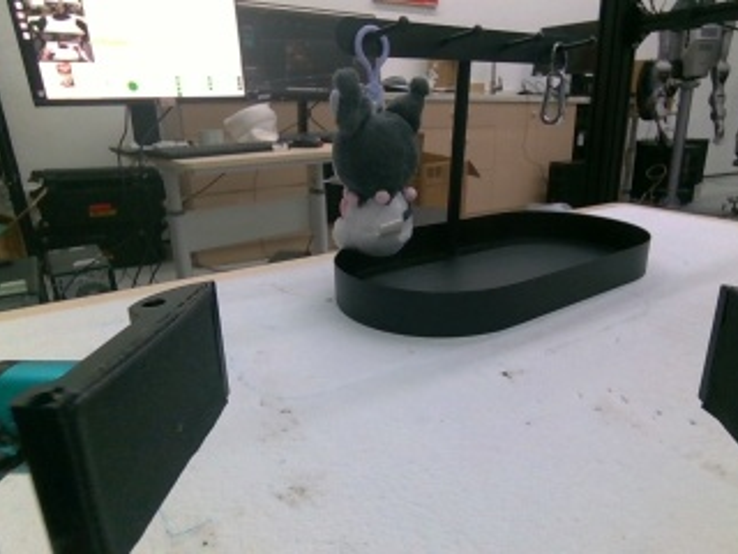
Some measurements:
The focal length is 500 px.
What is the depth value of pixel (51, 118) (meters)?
2.648 m

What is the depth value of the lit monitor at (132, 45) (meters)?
1.495 m

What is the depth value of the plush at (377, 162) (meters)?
0.341 m

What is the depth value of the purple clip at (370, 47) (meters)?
0.343 m

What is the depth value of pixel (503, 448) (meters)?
0.204 m

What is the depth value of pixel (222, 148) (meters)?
1.538 m

